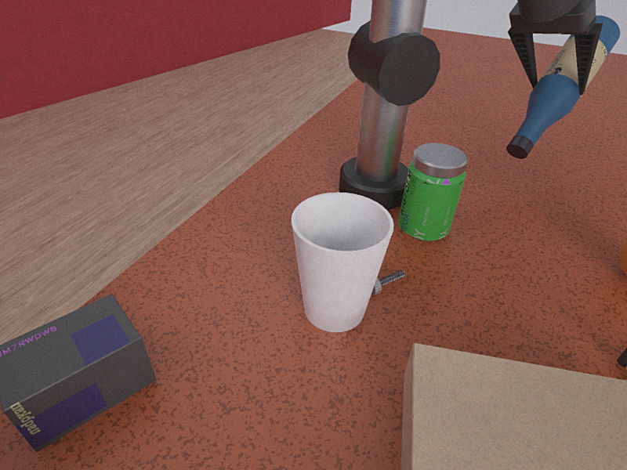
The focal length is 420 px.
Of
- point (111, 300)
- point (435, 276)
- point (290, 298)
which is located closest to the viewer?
point (111, 300)

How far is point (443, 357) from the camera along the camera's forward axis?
12.92 inches

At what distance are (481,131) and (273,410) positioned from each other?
634 mm

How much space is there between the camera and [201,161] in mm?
2300

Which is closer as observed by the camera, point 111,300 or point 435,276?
point 111,300

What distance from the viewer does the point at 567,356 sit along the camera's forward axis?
390 mm

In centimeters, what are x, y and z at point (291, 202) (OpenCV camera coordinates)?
(-2.9, -4.4, 57.2)

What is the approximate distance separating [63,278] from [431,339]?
157.9 centimetres

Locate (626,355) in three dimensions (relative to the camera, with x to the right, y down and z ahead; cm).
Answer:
(27.8, 10.7, 37.6)

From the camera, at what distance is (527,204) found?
1.920 feet

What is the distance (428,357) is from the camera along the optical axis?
32.8cm

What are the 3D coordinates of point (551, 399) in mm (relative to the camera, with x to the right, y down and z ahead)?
(170, 118, 303)

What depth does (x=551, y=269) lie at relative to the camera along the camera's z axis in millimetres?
483

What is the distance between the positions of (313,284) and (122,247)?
1.57 metres

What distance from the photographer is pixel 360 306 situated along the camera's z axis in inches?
15.20

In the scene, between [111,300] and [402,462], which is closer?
[402,462]

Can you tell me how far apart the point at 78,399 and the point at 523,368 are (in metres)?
0.33

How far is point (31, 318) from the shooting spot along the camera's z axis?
1431 mm

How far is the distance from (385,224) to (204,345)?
196 millimetres

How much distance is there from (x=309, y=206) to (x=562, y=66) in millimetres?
454

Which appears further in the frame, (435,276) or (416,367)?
(435,276)

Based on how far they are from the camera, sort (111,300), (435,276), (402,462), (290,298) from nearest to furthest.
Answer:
(402,462), (111,300), (290,298), (435,276)

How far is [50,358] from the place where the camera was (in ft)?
1.00
